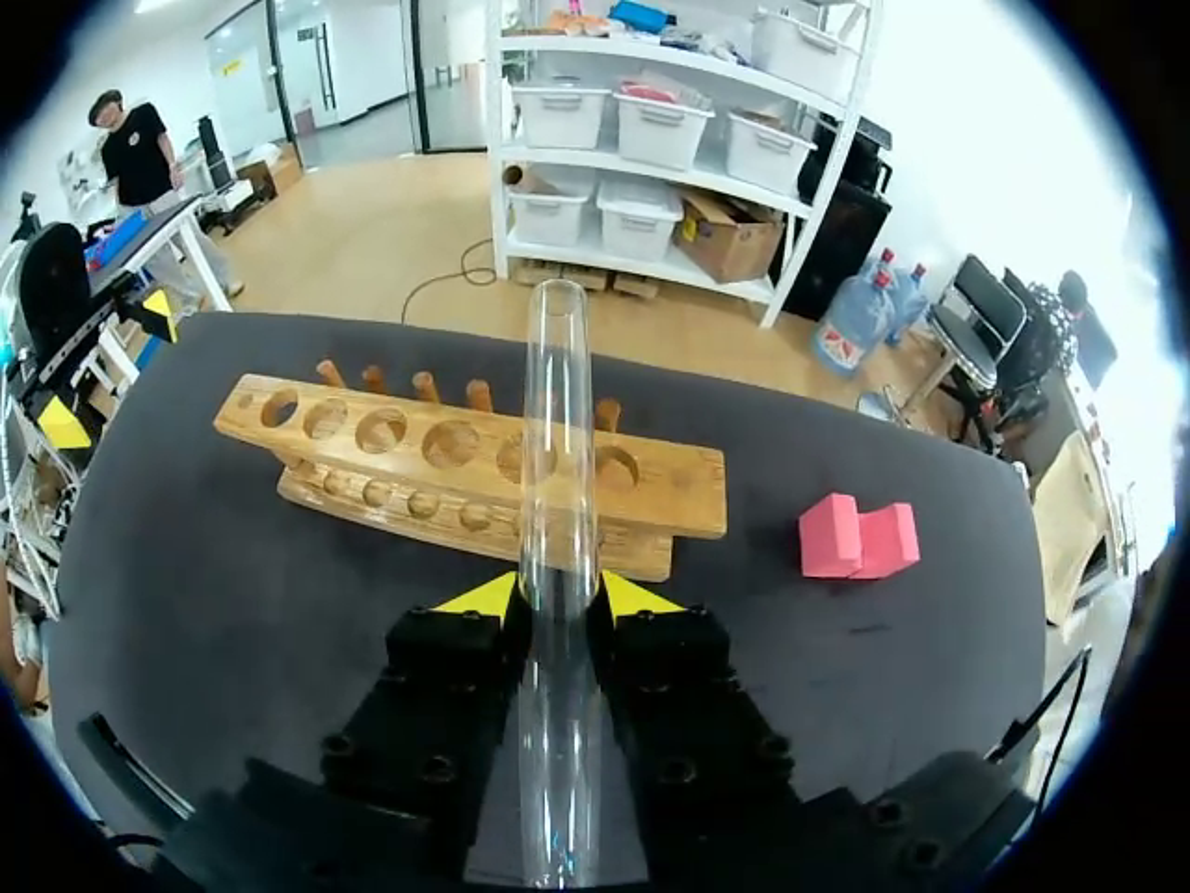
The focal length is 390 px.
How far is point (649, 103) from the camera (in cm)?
80.5
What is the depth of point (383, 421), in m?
0.154
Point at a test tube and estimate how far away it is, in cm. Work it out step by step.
Pixel: (555, 557)
Opposite edges: (517, 584), (599, 584)
Size in pixels = 599 - 517 = 82 px
Physical size ≈ 2.2 cm
Depth = focal length * physical size / size in pixels = 390 * 2.2 / 82 = 10.5 cm
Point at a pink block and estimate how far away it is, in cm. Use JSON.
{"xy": [856, 536], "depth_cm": 17.8}
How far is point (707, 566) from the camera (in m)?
0.207
